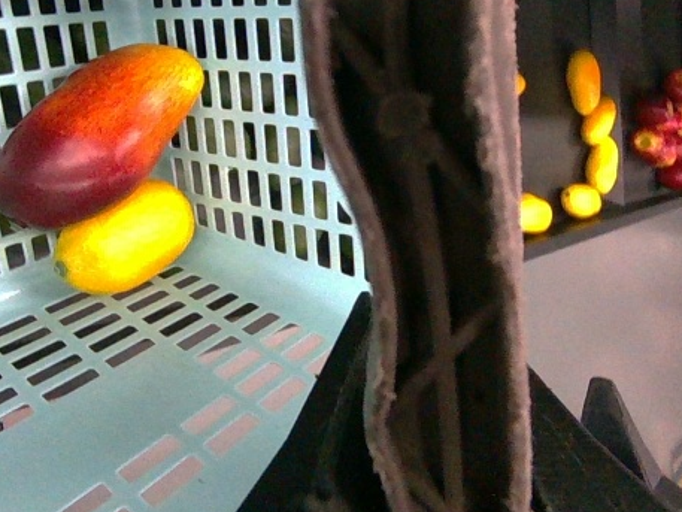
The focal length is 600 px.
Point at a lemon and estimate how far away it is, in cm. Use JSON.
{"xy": [114, 250], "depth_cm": 30.4}
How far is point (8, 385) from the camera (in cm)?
26.1
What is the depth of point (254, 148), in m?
0.323
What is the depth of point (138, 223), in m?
0.312
